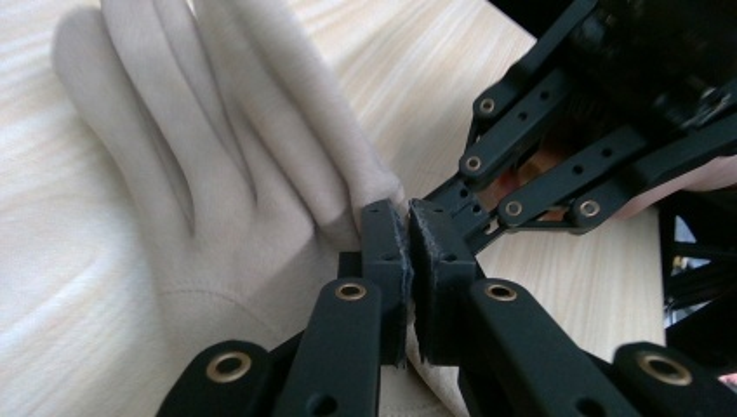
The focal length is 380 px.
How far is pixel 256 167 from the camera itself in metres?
0.113

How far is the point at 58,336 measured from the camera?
10.1 centimetres

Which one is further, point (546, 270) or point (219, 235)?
point (546, 270)

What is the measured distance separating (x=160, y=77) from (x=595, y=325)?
0.699 ft

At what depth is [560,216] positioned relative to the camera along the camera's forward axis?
0.128m

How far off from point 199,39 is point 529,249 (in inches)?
6.85

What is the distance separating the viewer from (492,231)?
133 mm

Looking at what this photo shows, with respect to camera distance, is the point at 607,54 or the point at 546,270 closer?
the point at 607,54

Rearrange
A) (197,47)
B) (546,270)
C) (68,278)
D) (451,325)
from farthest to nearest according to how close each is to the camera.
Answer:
(546,270)
(197,47)
(68,278)
(451,325)

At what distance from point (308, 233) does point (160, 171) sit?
0.045 meters

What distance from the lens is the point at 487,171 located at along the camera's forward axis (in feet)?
0.442

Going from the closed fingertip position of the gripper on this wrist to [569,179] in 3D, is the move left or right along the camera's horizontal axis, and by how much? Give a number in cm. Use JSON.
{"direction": "right", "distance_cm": 5.5}

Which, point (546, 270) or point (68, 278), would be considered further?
point (546, 270)

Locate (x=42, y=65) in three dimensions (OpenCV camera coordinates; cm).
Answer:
(-11.7, -5.2, 13.5)

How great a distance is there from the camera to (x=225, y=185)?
105mm

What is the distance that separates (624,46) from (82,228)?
0.182 meters

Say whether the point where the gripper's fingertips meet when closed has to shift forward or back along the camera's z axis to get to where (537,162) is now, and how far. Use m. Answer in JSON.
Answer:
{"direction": "forward", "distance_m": 0.040}

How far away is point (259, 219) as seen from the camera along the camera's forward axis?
0.339ft

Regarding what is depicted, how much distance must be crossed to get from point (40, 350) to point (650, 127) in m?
0.184

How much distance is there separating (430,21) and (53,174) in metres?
0.242

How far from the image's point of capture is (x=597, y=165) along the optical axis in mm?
118

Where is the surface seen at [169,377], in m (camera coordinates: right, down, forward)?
(-0.056, 0.047, 0.105)

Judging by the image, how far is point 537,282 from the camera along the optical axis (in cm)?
18.4

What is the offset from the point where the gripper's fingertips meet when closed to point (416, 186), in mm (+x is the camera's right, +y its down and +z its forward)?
(13, -18, 68)

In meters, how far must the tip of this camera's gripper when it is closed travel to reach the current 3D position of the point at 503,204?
0.039

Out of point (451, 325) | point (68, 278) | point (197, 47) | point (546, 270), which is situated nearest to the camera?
point (451, 325)

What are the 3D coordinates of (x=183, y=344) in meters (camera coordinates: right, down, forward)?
(-0.045, 0.033, 0.092)
